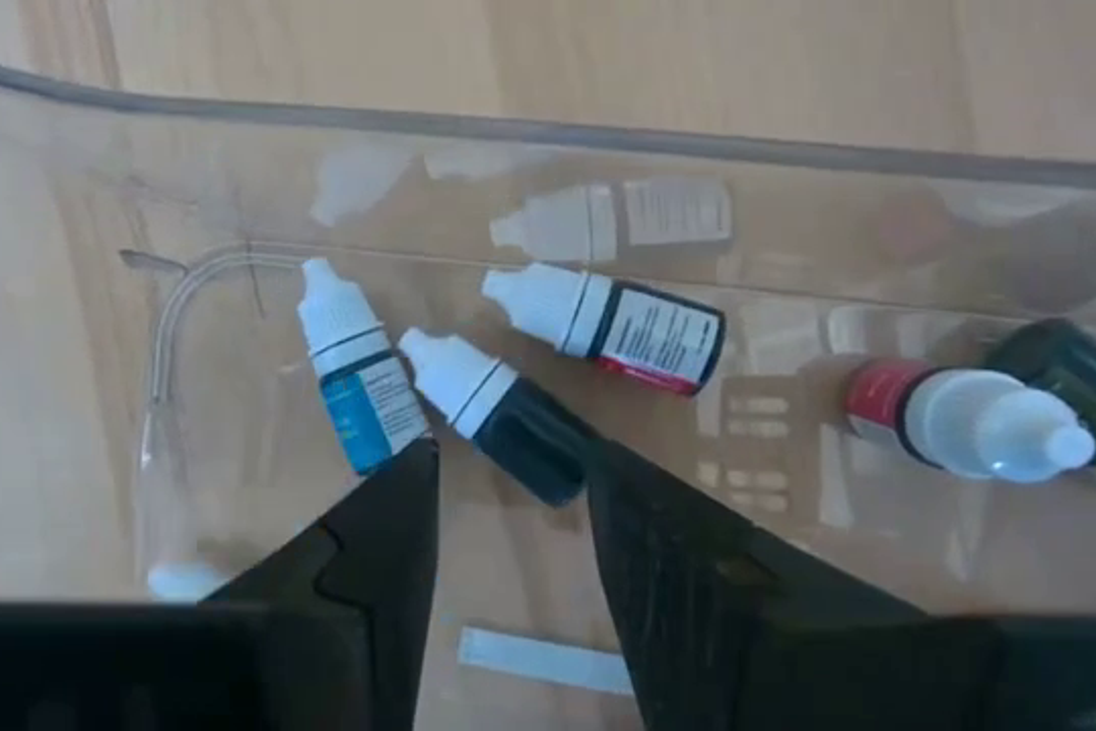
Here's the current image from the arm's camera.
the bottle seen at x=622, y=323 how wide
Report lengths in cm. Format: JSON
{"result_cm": 1.6}

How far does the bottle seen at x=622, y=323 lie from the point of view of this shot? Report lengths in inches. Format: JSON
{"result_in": 4.9}

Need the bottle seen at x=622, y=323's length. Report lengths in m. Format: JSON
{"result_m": 0.050}

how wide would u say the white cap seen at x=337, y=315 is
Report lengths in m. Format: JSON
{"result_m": 0.014}

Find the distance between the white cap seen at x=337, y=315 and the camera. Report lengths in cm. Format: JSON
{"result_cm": 14.1}

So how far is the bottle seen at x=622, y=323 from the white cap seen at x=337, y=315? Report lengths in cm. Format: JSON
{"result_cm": 5.9}

